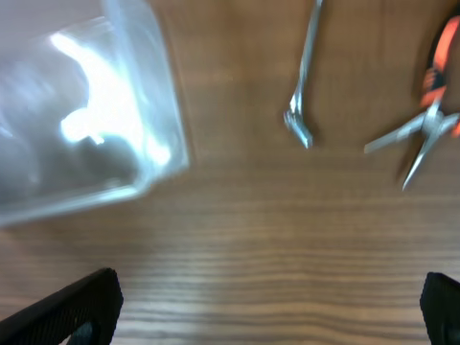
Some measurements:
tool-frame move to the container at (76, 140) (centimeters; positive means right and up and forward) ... (-20.8, -3.5, 23.8)
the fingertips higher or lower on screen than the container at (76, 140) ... lower
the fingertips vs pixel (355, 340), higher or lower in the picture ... higher
